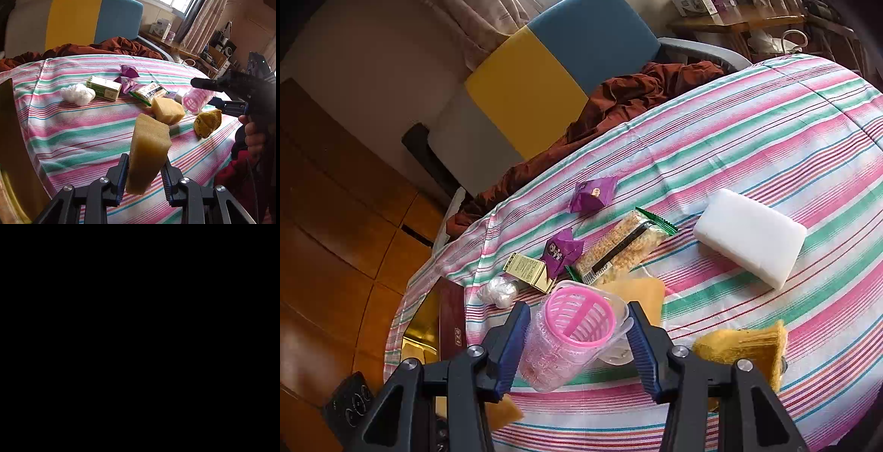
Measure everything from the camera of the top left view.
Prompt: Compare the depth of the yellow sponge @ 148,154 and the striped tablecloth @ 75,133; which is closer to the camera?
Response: That's the yellow sponge.

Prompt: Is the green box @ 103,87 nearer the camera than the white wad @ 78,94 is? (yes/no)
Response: No

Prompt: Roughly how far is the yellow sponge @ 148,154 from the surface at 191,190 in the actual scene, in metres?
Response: Roughly 0.040 metres.

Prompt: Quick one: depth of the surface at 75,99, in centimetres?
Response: Close to 20.0 centimetres.

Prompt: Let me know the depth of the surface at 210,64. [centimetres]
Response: 148.6 centimetres from the camera.

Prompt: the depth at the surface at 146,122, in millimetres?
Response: Somewhere near 104 millimetres.

